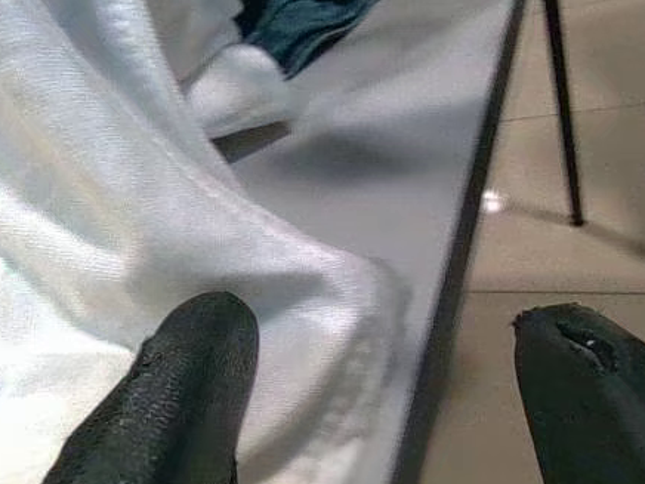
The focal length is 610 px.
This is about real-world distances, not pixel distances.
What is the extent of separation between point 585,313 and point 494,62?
0.16 metres

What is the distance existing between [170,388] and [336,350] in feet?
0.20

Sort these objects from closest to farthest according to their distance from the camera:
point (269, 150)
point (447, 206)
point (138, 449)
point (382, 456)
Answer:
point (138, 449) < point (382, 456) < point (447, 206) < point (269, 150)

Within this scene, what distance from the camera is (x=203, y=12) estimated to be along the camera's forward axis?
24.2 centimetres

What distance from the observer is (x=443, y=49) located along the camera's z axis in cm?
24.6

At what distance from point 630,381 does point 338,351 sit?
0.217 ft

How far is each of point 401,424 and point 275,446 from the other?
0.084ft

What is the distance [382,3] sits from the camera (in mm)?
305

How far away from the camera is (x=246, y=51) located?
0.835 ft

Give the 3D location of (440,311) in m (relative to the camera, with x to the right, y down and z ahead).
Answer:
(0.027, 0.017, 0.139)

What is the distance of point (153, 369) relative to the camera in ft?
0.24

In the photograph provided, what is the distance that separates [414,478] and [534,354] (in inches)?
1.85

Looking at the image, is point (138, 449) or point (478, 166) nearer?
point (138, 449)

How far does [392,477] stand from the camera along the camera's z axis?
0.11 meters

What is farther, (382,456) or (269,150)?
(269,150)

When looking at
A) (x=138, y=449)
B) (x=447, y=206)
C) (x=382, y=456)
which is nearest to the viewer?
(x=138, y=449)

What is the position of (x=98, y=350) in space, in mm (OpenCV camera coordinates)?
(-45, 22, 120)

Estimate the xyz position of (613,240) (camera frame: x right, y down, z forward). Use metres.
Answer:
(0.504, -0.002, 1.023)

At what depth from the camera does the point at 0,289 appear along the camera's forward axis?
12.2 cm

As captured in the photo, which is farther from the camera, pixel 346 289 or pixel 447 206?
pixel 447 206

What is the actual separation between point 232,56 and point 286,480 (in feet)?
0.61

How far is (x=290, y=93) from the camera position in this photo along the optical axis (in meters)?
0.26

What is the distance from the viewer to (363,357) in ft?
0.41
